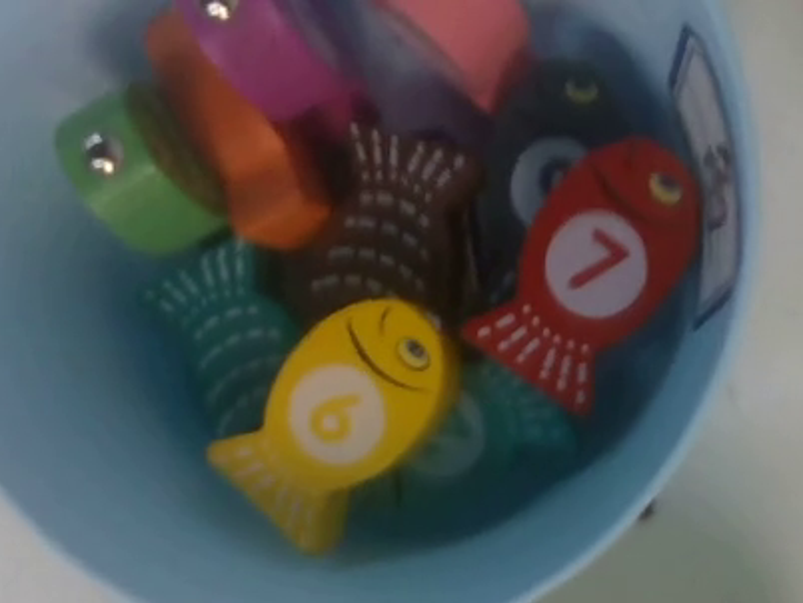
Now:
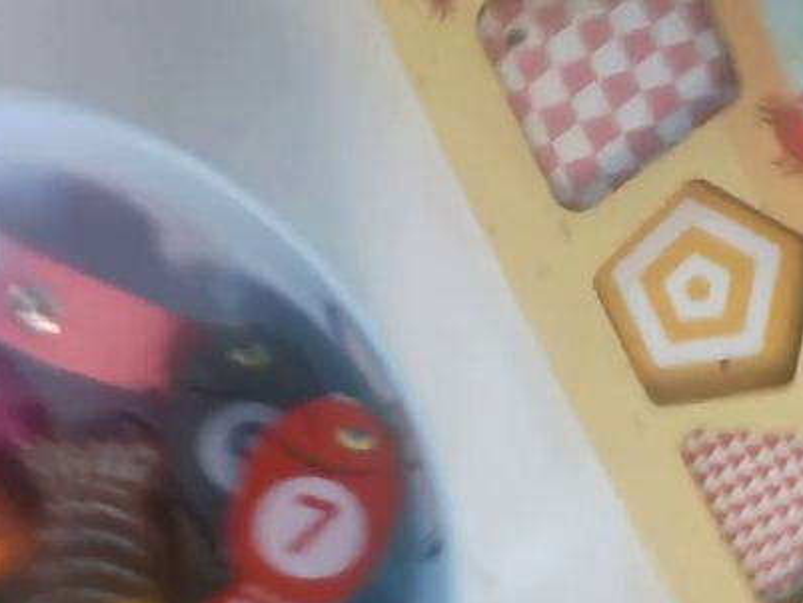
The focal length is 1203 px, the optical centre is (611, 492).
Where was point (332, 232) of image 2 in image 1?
out of view
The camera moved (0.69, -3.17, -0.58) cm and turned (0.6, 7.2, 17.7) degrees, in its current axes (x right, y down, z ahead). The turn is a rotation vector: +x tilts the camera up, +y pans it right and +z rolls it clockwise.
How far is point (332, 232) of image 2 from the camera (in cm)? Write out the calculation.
Match in image 1: out of view, so can't triangulate
Estimated depth ≈ 20.6 cm
